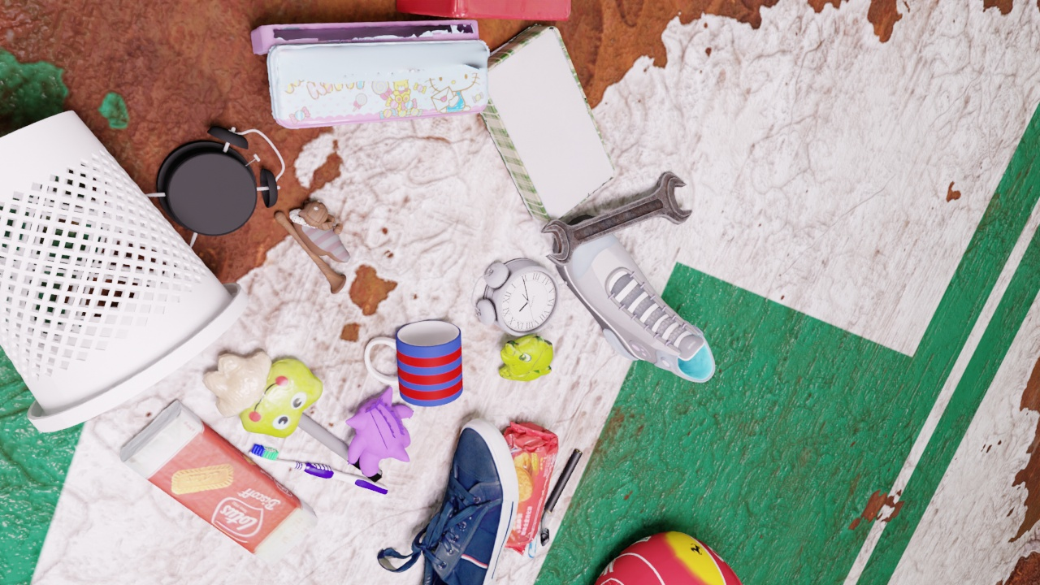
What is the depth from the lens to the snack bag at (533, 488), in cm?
99.7
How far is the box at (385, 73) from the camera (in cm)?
71.6
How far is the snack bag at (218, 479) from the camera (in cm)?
81.1
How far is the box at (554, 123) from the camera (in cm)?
85.5
